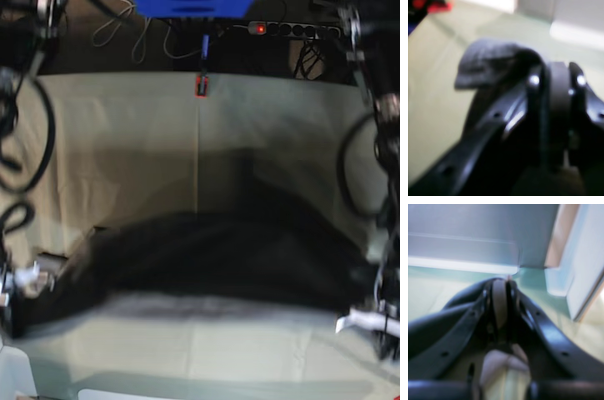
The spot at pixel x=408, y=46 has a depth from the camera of 57 centimeters.
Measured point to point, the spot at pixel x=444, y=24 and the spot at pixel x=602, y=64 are 39 centimeters apart.
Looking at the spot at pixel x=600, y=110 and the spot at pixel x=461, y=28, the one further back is the spot at pixel x=461, y=28.
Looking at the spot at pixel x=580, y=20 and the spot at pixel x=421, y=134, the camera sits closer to the spot at pixel x=421, y=134.
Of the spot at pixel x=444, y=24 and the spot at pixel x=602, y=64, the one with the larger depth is the spot at pixel x=444, y=24.
